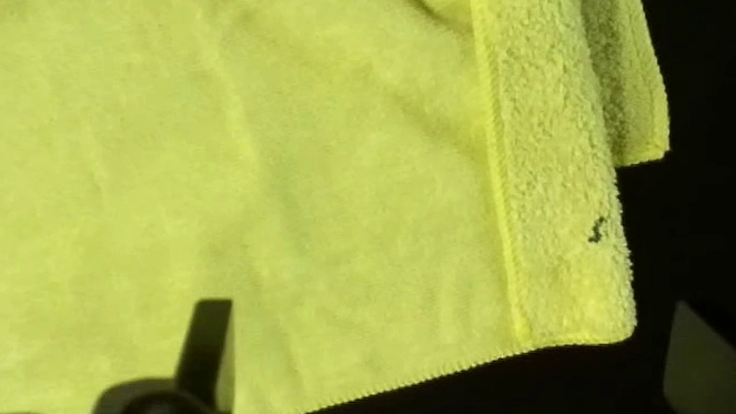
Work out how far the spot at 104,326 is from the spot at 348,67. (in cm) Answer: About 13.2cm apart.
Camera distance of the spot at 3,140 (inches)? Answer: The depth is 11.1in.
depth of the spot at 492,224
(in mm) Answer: About 300mm from the camera.
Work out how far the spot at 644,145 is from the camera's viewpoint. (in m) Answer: That's 0.300m.
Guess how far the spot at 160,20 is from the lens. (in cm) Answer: 27.2cm or so.
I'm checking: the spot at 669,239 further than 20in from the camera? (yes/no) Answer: no
